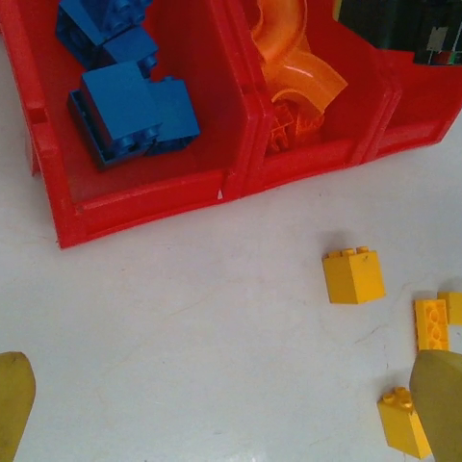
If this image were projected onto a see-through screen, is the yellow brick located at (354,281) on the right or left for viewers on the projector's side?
Right.
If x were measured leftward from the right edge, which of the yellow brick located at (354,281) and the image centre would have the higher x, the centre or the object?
The centre.
